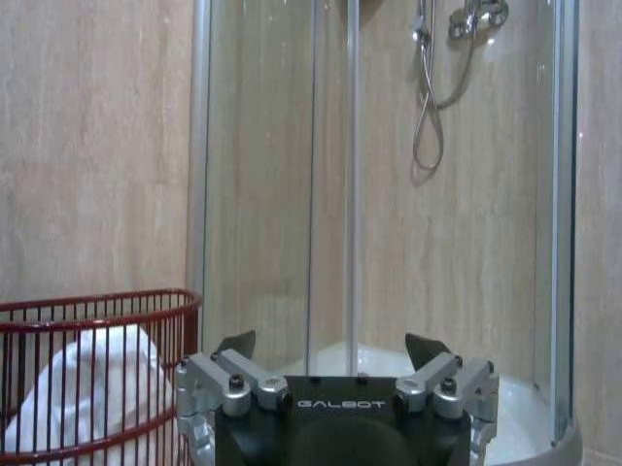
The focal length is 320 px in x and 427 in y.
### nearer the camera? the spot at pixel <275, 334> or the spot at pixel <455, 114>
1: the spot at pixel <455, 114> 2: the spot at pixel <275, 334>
2

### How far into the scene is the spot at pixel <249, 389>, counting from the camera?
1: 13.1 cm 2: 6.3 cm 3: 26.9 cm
1

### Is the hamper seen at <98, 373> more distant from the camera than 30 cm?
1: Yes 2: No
1

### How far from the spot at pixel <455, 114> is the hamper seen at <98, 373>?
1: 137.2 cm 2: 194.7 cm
1

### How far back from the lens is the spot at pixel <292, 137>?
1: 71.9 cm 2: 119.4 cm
1

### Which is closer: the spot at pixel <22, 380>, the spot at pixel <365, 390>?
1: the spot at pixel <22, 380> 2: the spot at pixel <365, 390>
2

